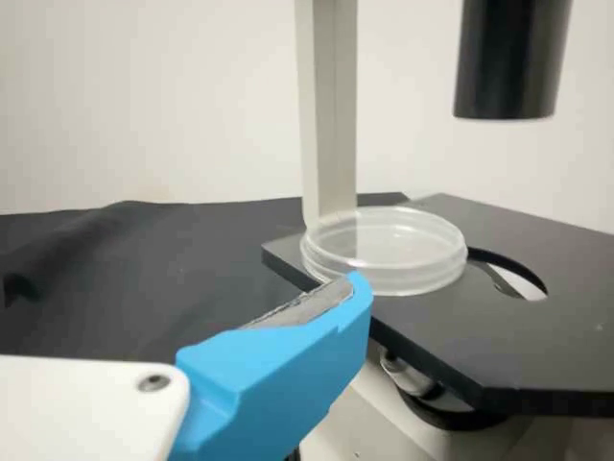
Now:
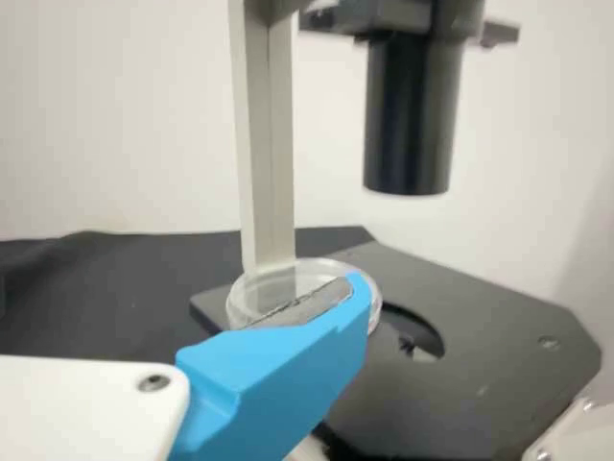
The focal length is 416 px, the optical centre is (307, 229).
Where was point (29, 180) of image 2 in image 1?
[71, 151]
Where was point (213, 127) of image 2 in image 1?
[248, 94]
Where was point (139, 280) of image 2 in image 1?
[183, 247]
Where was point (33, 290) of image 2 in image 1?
[83, 256]
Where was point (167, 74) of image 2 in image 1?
[202, 40]
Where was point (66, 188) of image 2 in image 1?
[107, 159]
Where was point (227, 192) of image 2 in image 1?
[263, 161]
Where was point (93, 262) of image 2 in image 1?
[137, 230]
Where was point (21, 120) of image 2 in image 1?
[61, 91]
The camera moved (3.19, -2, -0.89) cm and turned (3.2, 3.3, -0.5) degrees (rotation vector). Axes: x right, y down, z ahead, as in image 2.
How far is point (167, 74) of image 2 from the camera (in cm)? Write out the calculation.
In image 1: (202, 40)
Lens distortion: small
Without the rotation = (202, 40) rotated by (-3.2, -3.3, 0.5) degrees = (180, 64)
Disparity in x = 180 - 167 = 13 px
Pixels from centre = 180 - 307 = -127 px
Depth = (focal length · move right - pixels from centre · move ahead) / disparity = (416 · 3.19 - (-127) · (-0.89)) / 13 = (1327.04 - 113.03) / 13 = 1214.01 / 13 = 93.4 cm
